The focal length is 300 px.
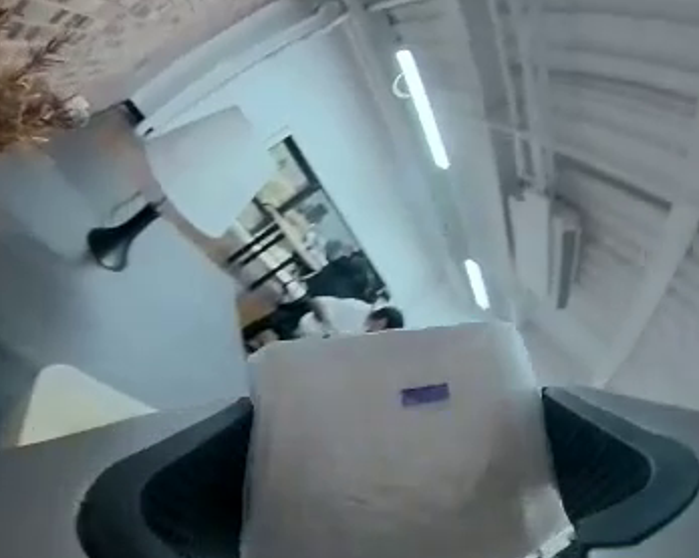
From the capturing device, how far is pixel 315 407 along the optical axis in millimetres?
89

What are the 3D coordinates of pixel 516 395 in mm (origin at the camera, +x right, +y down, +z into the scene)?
(51, 38, 85)

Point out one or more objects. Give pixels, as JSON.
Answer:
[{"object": "small blue label", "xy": [426, 397]}]

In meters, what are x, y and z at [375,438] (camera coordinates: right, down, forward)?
(0.007, 0.046, 0.083)

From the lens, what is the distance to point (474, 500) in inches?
2.93

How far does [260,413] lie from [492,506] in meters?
0.073

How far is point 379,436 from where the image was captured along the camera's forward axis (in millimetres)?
83

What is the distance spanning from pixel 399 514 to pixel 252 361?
2.56 inches

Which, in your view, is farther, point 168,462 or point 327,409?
point 327,409

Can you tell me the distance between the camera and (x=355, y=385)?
3.57 inches

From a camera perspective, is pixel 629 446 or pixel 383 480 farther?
pixel 383 480

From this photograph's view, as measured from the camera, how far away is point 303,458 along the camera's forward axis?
83 millimetres

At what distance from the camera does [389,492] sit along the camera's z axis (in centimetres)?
7.7

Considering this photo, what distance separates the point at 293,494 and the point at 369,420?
3.1 cm

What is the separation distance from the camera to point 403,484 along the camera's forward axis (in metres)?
0.077

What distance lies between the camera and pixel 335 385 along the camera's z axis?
91mm

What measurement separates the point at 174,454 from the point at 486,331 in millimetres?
95
